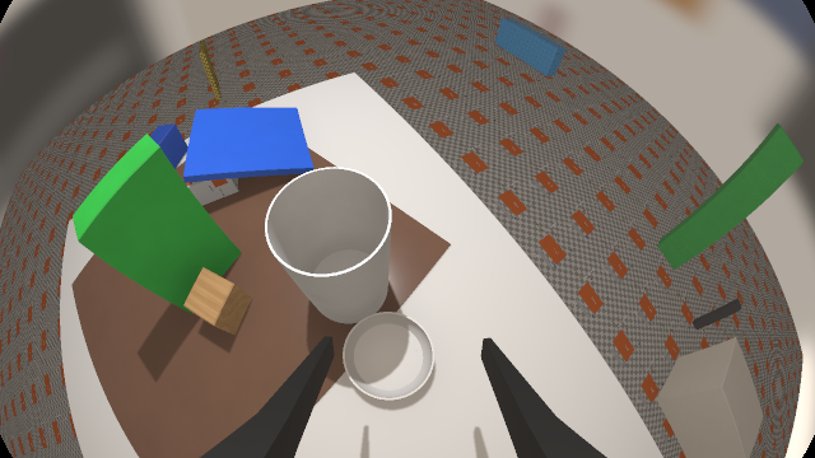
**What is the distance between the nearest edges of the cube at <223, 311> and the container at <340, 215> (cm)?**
5.6 cm

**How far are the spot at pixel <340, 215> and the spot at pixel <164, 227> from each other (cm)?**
13.6 cm

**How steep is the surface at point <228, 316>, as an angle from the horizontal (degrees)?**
90°

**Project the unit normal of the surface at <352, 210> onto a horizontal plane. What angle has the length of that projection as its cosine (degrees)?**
0°

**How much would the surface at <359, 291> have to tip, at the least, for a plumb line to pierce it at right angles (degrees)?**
90°

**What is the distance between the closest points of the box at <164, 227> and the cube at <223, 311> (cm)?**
0.5 cm

